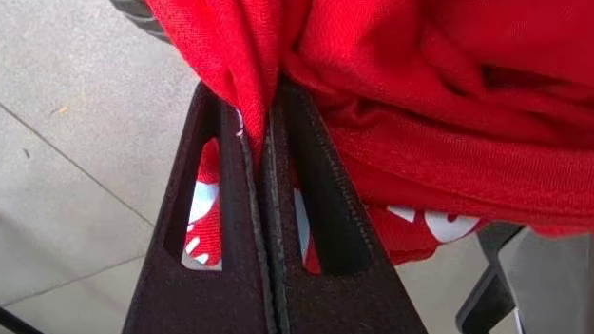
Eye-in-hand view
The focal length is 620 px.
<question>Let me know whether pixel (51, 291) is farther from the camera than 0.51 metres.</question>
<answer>yes</answer>
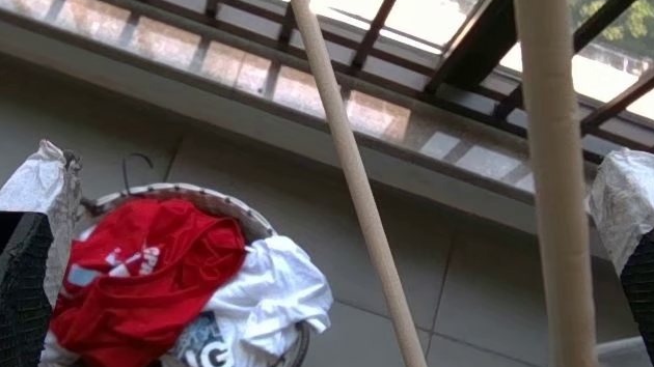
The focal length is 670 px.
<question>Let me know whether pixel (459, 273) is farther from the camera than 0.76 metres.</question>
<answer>yes</answer>
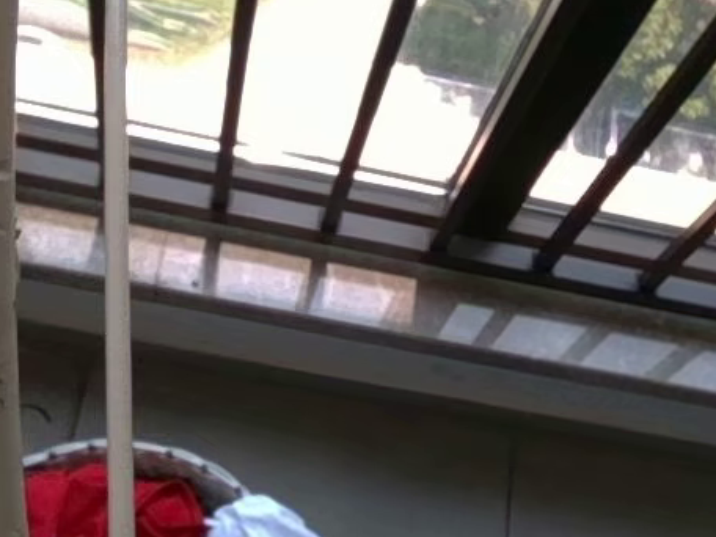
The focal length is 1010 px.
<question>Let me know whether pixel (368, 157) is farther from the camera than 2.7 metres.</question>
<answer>no</answer>
